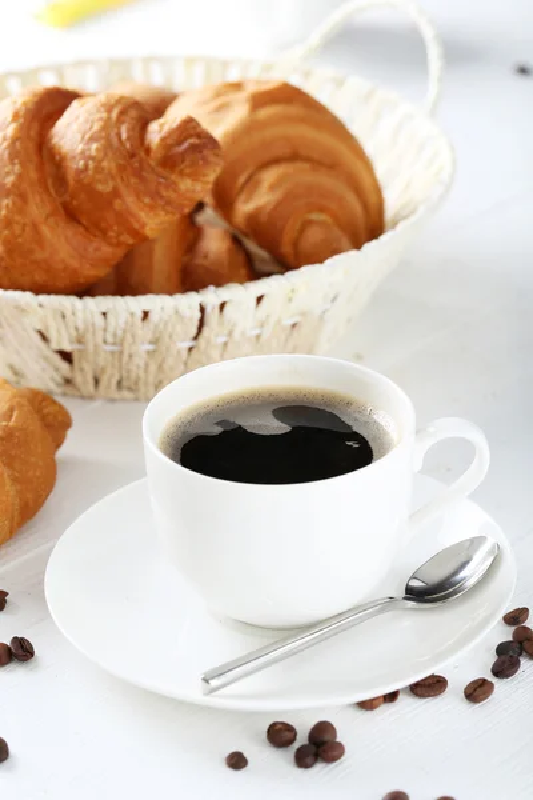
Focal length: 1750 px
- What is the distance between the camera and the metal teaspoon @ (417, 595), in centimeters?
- 56.1cm.
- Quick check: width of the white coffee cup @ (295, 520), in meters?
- 0.082m.
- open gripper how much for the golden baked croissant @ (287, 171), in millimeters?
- 65mm.
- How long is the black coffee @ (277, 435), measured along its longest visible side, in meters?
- 0.075m.
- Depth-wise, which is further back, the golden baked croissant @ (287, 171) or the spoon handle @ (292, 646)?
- The golden baked croissant.
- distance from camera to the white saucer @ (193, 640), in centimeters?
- 54.9cm.
